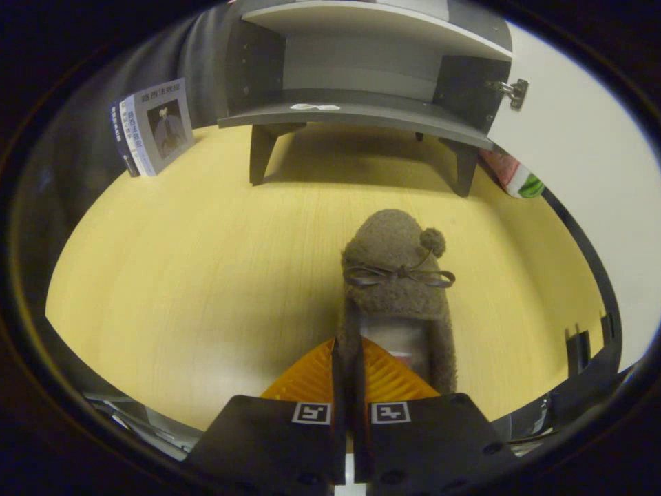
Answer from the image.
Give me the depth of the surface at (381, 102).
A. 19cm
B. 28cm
B. 28cm
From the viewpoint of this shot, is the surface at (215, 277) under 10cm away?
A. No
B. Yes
A. No
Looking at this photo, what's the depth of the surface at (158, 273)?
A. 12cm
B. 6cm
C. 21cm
C. 21cm
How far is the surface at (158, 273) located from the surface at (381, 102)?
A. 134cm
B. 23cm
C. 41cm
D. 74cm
C. 41cm
